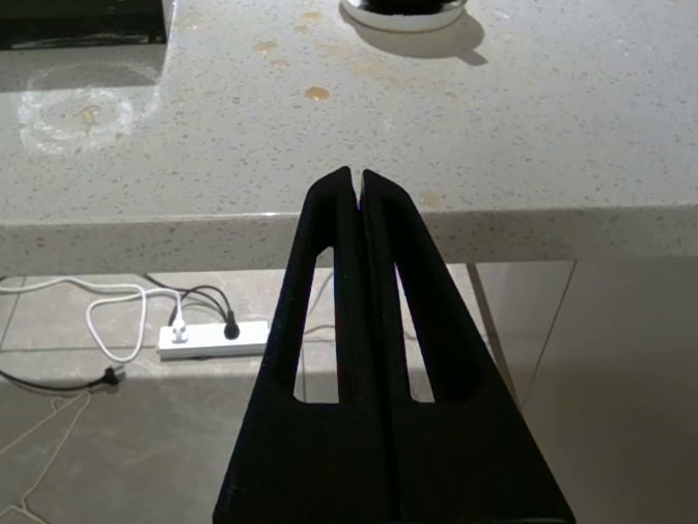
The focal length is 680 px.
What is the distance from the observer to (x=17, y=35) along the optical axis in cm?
46.2

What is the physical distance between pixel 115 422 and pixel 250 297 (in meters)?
0.382

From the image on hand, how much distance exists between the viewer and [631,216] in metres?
0.381

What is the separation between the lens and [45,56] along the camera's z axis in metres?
0.466

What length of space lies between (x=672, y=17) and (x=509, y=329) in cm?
75.1

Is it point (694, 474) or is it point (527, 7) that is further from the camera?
point (694, 474)

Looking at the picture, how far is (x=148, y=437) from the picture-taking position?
4.007 feet

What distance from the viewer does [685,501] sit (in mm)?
710

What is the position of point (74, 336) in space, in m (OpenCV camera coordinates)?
(-0.580, 0.158, 1.369)

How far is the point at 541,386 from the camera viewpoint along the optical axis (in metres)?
1.081

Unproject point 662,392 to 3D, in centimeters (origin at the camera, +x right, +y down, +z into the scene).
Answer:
(32.7, 13.8, 74.2)

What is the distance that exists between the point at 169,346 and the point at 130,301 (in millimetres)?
179

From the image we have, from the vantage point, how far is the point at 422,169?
0.390 metres

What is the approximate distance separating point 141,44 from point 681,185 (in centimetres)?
37.4

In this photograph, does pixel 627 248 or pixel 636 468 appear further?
pixel 636 468

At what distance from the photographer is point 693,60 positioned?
1.626 ft

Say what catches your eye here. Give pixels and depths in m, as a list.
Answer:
- power strip (212, 338): 1.358 m
- small white saucer (400, 23): 0.505 m

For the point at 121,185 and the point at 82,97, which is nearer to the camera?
the point at 121,185
